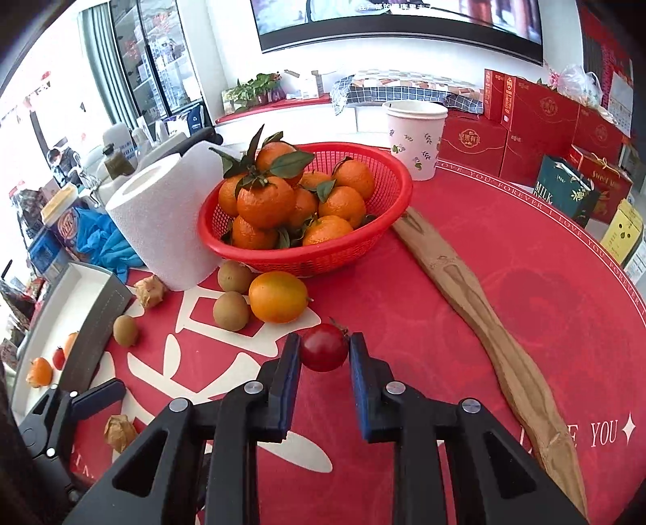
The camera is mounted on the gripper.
The spot at 263,169 has a depth from the camera of 17 centimeters.
Out of the spot at 471,377 and the spot at 500,261, the one further from the camera is the spot at 500,261.
As the crow flies, the spot at 478,188 to the spot at 471,377 is 22 centimeters.
The camera sees the spot at 478,188 at a depth of 23 centimeters.
The photo places the spot at 459,306 at a depth of 14 centimeters.
